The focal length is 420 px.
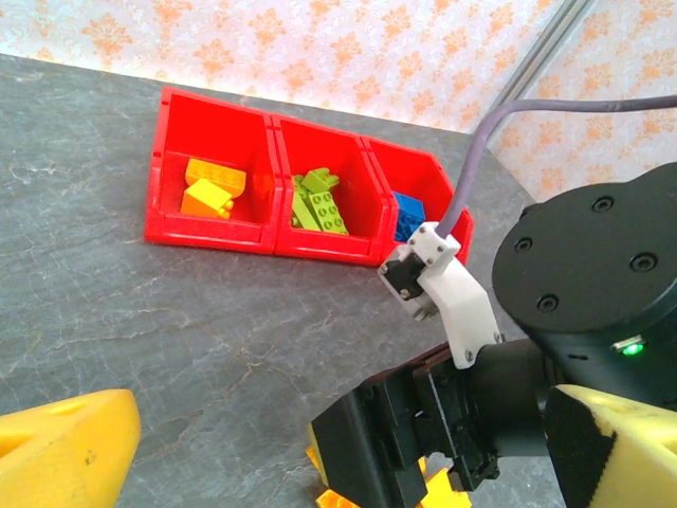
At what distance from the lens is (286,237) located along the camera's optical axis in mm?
416

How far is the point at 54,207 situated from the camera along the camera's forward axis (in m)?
0.39

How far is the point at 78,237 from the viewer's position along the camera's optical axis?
1.227 ft

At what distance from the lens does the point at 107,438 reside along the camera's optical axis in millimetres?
85

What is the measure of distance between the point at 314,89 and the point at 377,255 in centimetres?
40.9

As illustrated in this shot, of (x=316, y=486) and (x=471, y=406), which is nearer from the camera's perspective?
(x=471, y=406)

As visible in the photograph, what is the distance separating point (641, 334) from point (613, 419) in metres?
0.06

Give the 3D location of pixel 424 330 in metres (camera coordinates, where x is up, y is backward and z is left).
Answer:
(-0.084, -0.462, -0.102)

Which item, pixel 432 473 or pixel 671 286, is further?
pixel 432 473

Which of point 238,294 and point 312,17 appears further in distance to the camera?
point 312,17

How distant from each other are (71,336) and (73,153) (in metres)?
0.22

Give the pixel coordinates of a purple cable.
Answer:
(592, 103)

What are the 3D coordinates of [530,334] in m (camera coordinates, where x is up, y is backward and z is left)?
(-0.026, -0.134, -0.064)

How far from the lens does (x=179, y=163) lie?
487 mm

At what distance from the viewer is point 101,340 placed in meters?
0.32

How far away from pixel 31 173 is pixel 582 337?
473mm

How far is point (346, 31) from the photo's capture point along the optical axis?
679 mm

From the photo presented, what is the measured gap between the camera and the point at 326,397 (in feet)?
1.19
